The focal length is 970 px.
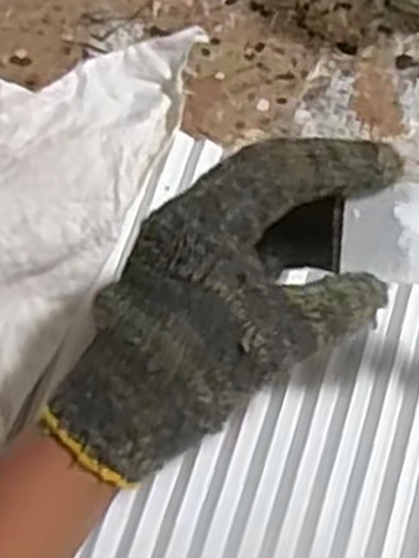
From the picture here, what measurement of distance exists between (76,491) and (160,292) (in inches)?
3.05

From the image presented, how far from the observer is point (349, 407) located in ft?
1.556

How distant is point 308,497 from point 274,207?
0.533 ft

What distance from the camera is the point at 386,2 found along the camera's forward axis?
0.637 metres

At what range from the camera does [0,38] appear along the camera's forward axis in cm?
63.7

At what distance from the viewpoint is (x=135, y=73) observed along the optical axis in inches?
20.51

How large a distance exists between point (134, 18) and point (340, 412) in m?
0.311

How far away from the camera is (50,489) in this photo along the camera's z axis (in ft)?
1.196

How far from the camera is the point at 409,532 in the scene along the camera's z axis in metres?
0.457

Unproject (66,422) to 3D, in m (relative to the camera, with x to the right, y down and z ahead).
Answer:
(-0.051, 0.051, 0.368)

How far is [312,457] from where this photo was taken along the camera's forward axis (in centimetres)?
47.0

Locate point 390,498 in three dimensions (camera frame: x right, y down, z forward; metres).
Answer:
(0.085, 0.102, 0.462)

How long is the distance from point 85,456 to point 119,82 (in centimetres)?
22.4

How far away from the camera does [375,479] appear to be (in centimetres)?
46.6

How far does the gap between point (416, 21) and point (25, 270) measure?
33.2cm

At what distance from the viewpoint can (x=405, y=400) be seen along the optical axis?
0.474m

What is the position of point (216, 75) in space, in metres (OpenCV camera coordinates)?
(0.004, -0.134, 0.630)

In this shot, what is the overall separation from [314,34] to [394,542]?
0.336 meters
